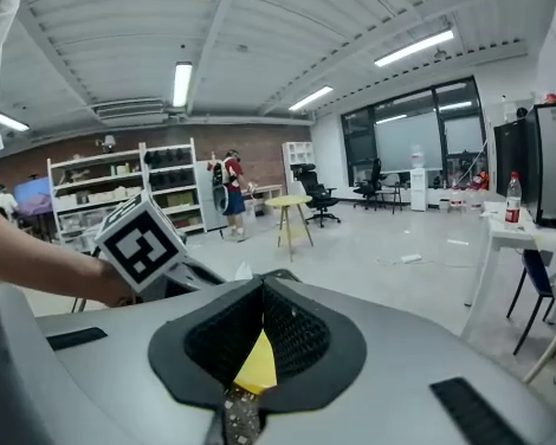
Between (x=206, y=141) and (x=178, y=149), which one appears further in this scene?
(x=206, y=141)

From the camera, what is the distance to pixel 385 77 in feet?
9.33

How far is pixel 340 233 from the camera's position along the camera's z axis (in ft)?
9.45

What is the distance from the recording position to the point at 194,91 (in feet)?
7.84

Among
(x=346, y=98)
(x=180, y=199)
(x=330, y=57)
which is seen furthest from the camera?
(x=346, y=98)

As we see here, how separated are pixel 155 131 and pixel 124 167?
1148mm

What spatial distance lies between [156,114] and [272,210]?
3.61m

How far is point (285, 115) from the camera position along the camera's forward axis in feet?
15.05

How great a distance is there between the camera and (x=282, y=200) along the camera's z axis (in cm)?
233.0

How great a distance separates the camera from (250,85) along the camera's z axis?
2913mm

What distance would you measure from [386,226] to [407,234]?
0.49 meters

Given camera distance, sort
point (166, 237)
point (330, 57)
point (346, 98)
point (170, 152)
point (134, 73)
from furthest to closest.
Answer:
point (346, 98)
point (170, 152)
point (330, 57)
point (134, 73)
point (166, 237)

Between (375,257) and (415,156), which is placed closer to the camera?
(375,257)

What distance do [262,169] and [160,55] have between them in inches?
140.88

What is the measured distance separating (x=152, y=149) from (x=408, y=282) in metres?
4.36

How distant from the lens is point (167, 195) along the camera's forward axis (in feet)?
11.06

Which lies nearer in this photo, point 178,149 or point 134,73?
point 134,73

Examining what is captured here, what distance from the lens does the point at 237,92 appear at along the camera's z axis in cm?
311.0

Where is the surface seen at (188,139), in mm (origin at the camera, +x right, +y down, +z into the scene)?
(-2126, -1947, 3617)

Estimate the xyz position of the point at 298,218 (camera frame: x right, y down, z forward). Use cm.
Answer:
(45.1, -8.5, 388.9)

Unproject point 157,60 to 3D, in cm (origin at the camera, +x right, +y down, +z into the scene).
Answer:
(-166.4, -220.3, 153.3)

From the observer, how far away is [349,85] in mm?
3291

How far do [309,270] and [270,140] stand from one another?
3985 mm
